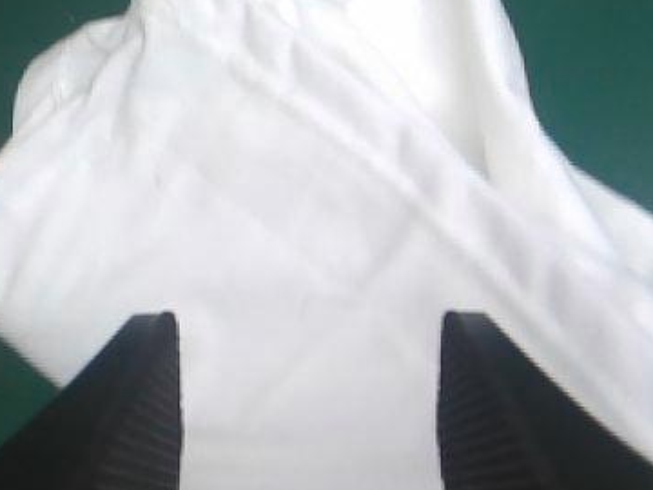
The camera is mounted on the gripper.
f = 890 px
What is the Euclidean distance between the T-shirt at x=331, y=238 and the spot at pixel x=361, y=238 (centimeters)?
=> 1.1
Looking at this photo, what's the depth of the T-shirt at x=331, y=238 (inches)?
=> 11.8
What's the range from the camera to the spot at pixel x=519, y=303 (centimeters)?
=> 27.5
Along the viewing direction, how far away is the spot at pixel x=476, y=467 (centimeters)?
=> 10.4
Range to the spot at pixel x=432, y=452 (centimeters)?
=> 27.9
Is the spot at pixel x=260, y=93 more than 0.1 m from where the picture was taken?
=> Yes
